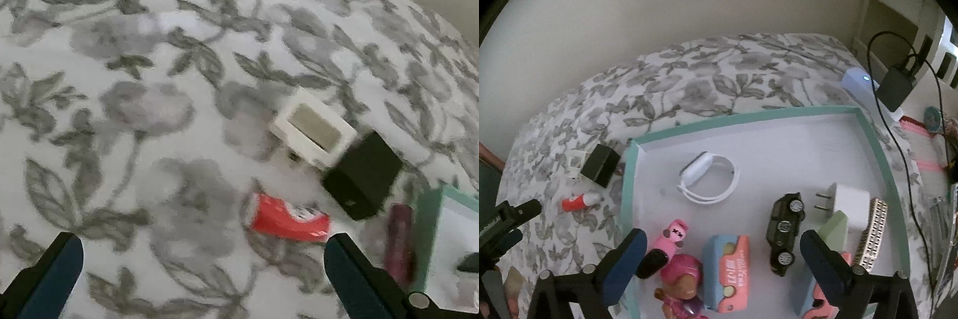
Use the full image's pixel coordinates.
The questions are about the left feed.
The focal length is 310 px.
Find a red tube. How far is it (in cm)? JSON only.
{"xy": [285, 217], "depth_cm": 17.5}
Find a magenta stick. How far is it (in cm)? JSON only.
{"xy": [398, 240], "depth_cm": 19.1}
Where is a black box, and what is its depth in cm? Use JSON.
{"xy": [361, 177], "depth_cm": 18.3}
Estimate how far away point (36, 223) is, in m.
0.179
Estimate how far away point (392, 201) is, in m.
0.210
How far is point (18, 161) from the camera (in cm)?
19.2
